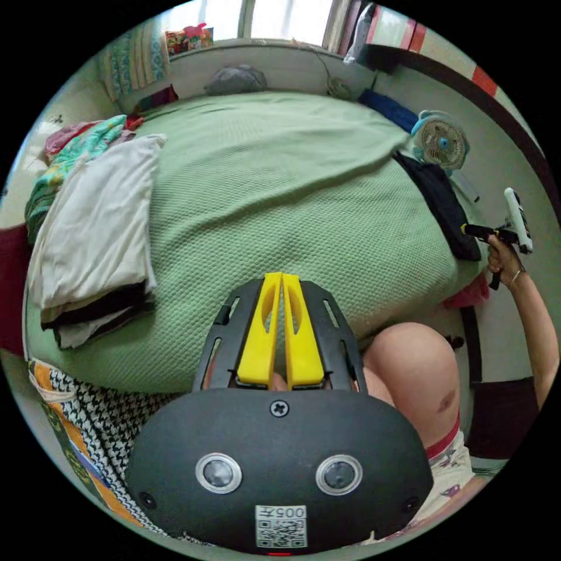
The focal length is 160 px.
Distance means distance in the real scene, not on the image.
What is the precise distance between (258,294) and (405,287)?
0.220 meters

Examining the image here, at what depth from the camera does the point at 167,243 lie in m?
0.178

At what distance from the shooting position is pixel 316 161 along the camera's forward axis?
0.247 m

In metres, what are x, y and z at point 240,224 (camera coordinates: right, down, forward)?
(-0.056, -0.080, 0.200)

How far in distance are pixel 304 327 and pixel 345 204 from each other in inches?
8.66

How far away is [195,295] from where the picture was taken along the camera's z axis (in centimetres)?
17.2

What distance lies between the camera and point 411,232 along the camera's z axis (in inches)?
8.96

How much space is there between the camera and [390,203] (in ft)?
0.798

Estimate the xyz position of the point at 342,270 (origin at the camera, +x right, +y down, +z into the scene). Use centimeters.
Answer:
(7.2, -2.0, 19.5)

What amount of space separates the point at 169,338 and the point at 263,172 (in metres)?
0.270

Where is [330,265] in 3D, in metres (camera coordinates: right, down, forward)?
(0.057, -0.026, 0.195)

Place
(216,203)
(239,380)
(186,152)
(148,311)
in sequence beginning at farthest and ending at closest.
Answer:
(186,152), (216,203), (148,311), (239,380)

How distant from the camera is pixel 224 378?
0.060 m

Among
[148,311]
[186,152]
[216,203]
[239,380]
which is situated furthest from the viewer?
[186,152]

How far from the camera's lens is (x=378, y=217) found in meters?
0.228

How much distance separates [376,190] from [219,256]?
29.1cm

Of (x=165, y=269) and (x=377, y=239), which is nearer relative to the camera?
(x=165, y=269)

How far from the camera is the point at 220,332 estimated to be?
3.07 inches

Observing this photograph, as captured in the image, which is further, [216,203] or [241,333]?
[216,203]

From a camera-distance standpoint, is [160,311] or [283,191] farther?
[283,191]

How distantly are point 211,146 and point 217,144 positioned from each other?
13 millimetres

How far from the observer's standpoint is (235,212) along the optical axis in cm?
19.9

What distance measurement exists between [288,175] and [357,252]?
0.162 meters
